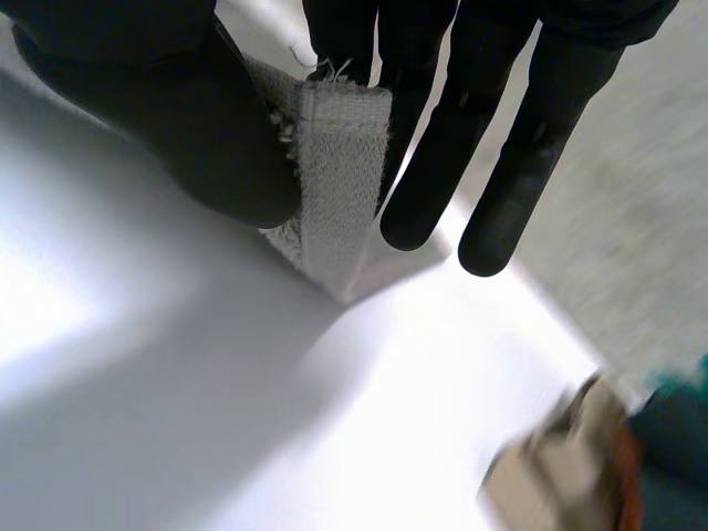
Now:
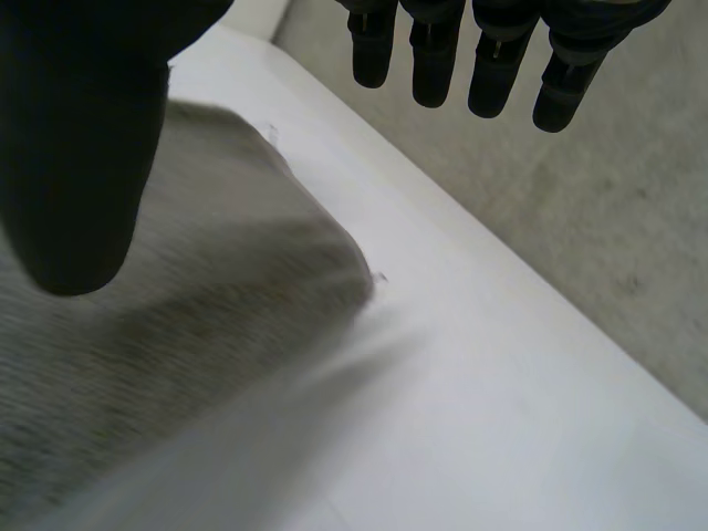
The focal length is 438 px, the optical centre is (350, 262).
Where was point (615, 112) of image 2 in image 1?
out of view
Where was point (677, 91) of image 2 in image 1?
out of view
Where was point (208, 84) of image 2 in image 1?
out of view
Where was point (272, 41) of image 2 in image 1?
out of view
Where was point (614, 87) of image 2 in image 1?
out of view
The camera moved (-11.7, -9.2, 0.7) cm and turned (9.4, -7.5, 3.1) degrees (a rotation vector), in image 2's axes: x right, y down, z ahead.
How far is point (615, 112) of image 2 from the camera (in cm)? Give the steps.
Match in image 1: out of view, so can't triangulate
Depth by eye ≈ 56.8 cm
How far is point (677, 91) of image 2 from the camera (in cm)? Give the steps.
Match in image 1: out of view, so can't triangulate
Depth by eye ≈ 52.8 cm
